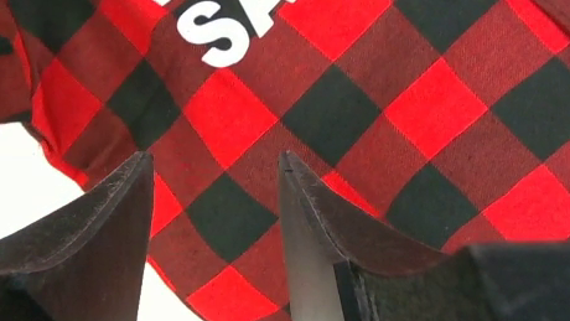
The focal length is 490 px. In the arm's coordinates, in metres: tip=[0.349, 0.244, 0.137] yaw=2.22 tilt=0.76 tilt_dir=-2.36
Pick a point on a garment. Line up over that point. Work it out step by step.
Garment: pixel (435, 53)
Where the gripper would land: (243, 115)
Gap right in the picture ≈ 0.093 m
Gap up in the picture ≈ 0.030 m
Picture right, in the arm's axes = (cos(yaw), sin(yaw)) = (cos(2.22), sin(2.22)) = (-0.605, 0.797)
Picture up, in the arm's axes = (-sin(yaw), cos(yaw)) = (-0.797, -0.605)
Move = gap right × picture right + gap up × picture up = 0.093 × (-0.605, 0.797) + 0.030 × (-0.797, -0.605) = (-0.080, 0.056) m
New position = tip + move = (0.349, 0.244) + (-0.080, 0.056) = (0.269, 0.300) m
Distance to move = √((-0.080)² + 0.056²) = 0.098 m
Already lined up (within 0.02 m)? 0.098 ≥ 0.02, so no
